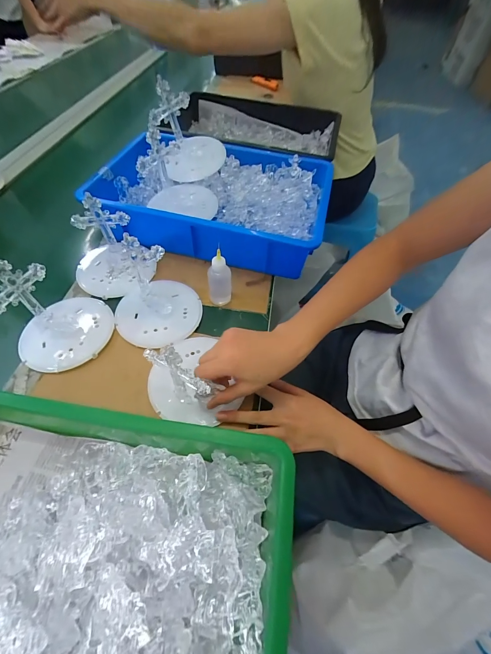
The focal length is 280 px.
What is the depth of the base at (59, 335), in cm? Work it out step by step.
Endpoints: (21, 362), (109, 306)
Real size ~ 15.0 cm
Size in pixels = sqrt((109 - 21)**2 + (362 - 306)**2) = 104 px
Distance = focal length * real size / size in pixels = 280 * 15.0 / 104 = 40.4 cm
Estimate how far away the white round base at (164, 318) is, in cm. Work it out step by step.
Endpoints: (114, 314), (202, 314)
Real size ~ 13.5 cm
Size in pixels = 202 - 114 = 88 px
Distance = focal length * real size / size in pixels = 280 * 13.5 / 88 = 43.0 cm
